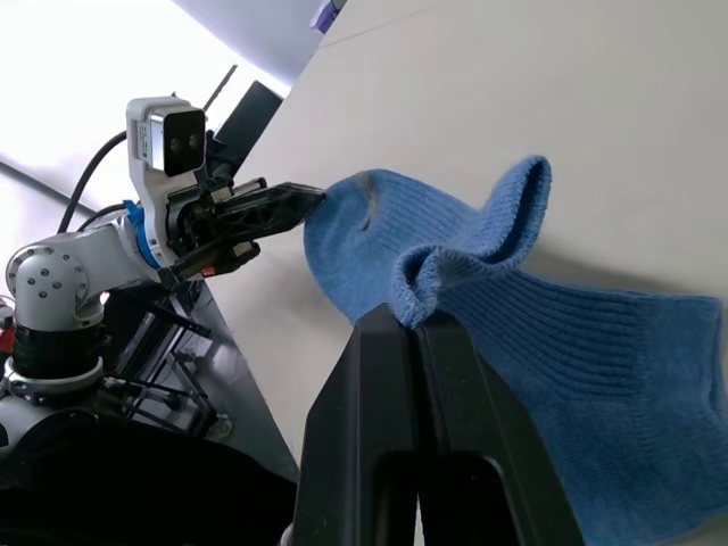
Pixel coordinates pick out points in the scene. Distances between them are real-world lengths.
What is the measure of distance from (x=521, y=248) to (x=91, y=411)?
36.6 cm

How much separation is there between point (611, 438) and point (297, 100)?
609 millimetres

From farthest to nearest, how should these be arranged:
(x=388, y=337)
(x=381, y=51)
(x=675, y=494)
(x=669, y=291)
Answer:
(x=381, y=51), (x=669, y=291), (x=675, y=494), (x=388, y=337)

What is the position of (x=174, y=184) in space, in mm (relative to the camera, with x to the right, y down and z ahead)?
(-126, -60, 297)

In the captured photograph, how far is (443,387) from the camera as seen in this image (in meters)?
0.064

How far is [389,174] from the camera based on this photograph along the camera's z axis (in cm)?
23.1

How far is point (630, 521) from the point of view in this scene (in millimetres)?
129

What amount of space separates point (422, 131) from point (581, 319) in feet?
0.737

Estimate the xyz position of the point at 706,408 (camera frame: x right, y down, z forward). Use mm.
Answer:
(99, 39, 125)

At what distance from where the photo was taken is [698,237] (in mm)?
159

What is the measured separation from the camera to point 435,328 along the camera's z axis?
0.249 feet

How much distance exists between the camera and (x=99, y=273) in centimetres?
32.5

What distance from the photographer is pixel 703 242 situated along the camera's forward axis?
6.18 inches

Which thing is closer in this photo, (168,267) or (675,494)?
(675,494)

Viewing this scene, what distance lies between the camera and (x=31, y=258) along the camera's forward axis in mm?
309

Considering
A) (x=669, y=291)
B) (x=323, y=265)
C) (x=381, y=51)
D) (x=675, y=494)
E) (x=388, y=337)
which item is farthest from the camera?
(x=381, y=51)

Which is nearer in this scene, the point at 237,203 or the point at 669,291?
the point at 669,291

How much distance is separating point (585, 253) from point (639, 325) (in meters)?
0.055

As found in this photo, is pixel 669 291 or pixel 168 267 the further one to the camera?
pixel 168 267

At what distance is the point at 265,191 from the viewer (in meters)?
0.275

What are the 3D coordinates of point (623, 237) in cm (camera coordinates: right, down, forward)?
(10.8, -1.5, 18.0)

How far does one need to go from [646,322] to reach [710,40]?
0.147 metres
